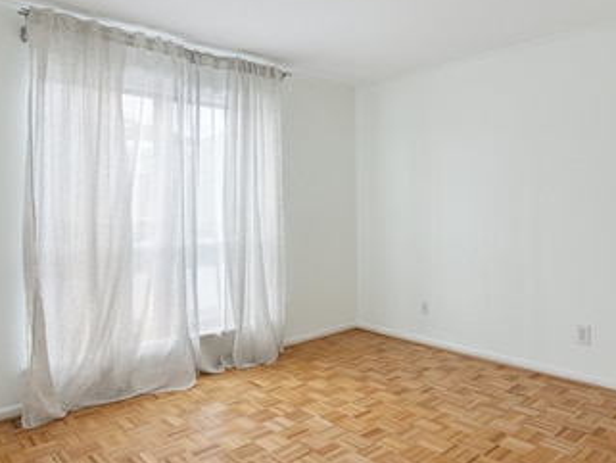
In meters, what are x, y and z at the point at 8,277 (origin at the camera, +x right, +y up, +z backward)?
(-1.76, -0.26, -2.99)

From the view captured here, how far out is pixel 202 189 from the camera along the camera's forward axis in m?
3.78

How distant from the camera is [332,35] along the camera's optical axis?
3.45 metres

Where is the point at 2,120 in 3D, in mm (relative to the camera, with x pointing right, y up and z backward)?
(-1779, 659, -2929)

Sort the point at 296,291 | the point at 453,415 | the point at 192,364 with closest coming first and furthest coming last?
the point at 453,415 → the point at 192,364 → the point at 296,291

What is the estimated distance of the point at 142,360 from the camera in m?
3.41

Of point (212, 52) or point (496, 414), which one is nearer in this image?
point (496, 414)

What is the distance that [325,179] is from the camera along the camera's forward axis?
4710 mm

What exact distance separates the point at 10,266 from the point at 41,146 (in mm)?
725

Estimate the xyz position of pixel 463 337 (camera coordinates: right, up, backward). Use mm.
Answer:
(1317, -878, -4161)

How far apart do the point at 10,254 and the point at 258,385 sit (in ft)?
5.84

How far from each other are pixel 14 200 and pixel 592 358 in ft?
12.7

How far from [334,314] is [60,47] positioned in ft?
10.5

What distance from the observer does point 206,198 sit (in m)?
3.80

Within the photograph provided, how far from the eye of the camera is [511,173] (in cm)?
374

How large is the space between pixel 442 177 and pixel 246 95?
179cm

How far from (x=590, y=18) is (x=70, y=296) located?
3726 mm

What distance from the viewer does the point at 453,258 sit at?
4194mm

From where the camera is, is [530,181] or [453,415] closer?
[453,415]

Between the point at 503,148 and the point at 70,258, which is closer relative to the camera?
the point at 70,258

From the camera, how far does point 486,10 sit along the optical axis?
2.98 metres

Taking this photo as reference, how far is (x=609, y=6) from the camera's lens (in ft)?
9.51

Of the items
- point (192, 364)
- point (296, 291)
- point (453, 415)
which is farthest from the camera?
point (296, 291)
